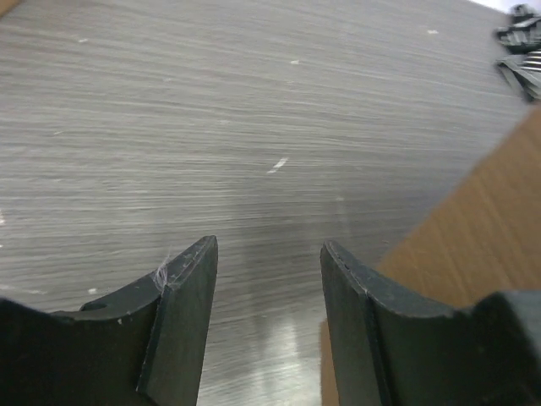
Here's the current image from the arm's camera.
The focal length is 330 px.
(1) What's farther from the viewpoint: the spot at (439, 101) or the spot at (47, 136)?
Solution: spot at (439, 101)
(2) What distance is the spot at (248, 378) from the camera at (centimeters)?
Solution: 20.4
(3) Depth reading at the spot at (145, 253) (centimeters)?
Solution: 20.8
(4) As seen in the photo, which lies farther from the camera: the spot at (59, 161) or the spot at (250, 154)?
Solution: spot at (250, 154)
